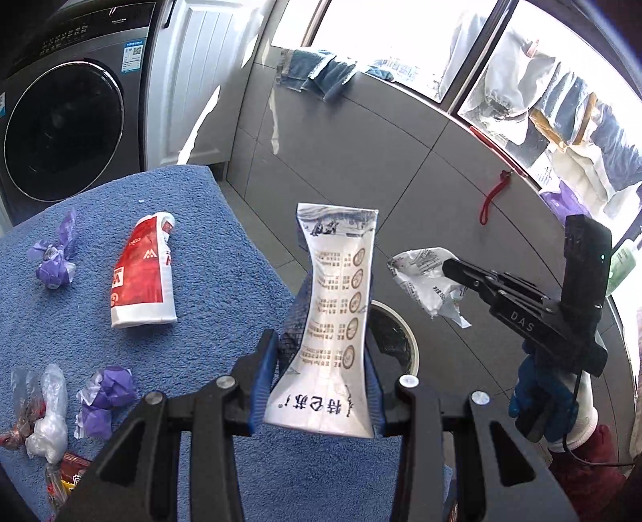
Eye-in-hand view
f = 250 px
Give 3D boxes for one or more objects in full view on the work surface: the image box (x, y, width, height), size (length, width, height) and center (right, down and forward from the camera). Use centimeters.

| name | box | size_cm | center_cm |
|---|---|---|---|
| red and white carton | [110, 212, 67, 116] | [11.9, 6.3, 4.0] | [-17.0, 0.9, 19.4] |

